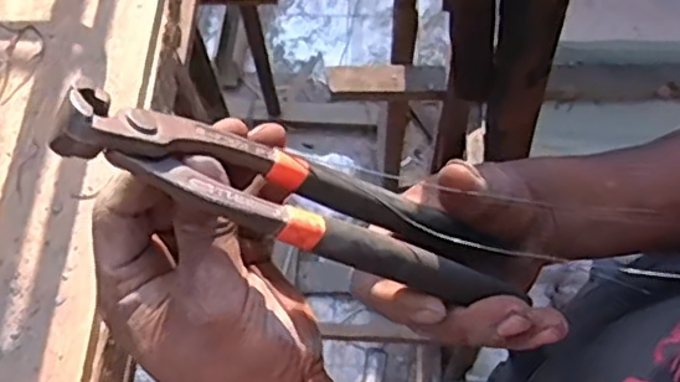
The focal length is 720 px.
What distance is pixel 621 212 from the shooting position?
408 millimetres

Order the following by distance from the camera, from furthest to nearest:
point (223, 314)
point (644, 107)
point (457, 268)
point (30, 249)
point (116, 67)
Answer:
point (644, 107), point (116, 67), point (30, 249), point (457, 268), point (223, 314)

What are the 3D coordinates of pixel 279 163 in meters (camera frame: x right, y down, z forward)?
(-0.025, -0.012, 0.299)

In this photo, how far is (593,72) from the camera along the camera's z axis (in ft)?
5.396

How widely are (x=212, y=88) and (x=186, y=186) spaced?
2.064 metres

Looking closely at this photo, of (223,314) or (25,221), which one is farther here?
(25,221)

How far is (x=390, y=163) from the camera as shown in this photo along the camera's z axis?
2.717 meters

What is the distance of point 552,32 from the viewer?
535mm

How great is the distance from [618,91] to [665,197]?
1.340 meters

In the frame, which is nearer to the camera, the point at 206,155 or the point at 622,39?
the point at 206,155

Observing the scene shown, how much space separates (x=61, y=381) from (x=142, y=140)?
14.8cm

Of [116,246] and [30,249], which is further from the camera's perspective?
[30,249]

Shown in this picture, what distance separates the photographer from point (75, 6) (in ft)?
1.427

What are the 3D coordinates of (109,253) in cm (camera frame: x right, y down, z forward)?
(-9.3, 2.5, 29.2)

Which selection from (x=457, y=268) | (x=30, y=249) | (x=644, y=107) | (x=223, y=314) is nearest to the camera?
(x=223, y=314)

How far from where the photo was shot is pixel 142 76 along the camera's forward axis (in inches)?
16.40

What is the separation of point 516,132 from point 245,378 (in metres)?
0.450

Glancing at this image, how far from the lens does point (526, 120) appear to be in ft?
2.121

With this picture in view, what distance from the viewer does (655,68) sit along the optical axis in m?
1.641

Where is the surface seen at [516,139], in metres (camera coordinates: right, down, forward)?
(0.166, -0.048, 0.678)

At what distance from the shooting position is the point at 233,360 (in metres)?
0.284

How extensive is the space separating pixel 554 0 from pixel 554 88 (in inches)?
45.36

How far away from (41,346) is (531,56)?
1.318 ft
